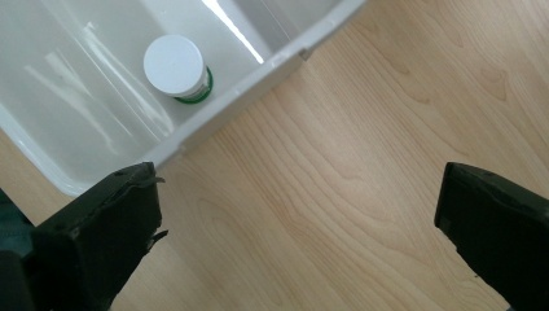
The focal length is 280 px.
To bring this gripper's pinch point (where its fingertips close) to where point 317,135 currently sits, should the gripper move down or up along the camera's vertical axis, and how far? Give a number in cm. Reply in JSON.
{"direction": "up", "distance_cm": 2.4}

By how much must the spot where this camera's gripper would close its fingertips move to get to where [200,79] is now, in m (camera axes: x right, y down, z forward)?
(-0.060, -0.058, 0.080)

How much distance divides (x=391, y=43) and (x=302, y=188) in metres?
0.155

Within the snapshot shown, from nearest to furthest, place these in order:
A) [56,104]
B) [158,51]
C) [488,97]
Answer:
[158,51]
[56,104]
[488,97]

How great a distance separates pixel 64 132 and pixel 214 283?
0.186 meters

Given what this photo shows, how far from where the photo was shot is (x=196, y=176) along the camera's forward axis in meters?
0.250

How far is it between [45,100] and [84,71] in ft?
0.133

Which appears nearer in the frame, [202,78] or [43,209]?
[202,78]

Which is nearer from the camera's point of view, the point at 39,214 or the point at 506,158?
the point at 39,214

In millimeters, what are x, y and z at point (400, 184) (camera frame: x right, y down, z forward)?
(118, 28, 262)

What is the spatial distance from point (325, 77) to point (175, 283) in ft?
0.755

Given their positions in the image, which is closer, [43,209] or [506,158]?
[43,209]

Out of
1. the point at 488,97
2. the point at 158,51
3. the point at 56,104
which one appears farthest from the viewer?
the point at 488,97

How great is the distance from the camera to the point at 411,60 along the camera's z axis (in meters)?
0.257

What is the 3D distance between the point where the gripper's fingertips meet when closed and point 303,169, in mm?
145

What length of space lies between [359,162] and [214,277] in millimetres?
169

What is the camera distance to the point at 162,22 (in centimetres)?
24.1

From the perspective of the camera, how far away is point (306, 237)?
25.9cm

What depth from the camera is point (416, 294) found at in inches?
10.54

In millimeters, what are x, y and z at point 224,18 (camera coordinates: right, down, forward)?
(-43, -119, 244)

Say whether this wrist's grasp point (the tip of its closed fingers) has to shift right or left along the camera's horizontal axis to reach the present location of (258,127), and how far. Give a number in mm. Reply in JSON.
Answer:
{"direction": "left", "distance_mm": 23}

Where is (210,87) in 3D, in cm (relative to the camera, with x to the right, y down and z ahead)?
(-5.4, -5.7, 23.8)

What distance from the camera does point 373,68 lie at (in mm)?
255

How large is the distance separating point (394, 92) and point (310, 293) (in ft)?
0.661

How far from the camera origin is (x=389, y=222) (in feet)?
0.862

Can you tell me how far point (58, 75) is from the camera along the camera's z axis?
0.237 metres

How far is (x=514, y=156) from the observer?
26.8cm
